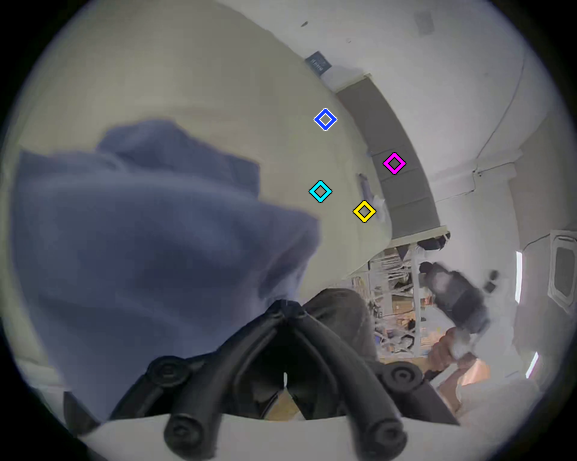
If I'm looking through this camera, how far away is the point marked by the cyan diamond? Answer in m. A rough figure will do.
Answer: 0.31
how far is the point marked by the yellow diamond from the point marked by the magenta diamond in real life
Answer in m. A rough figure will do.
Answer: 0.50
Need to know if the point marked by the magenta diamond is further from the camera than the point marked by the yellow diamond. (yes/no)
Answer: Yes.
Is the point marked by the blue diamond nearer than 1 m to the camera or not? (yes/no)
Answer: Yes.
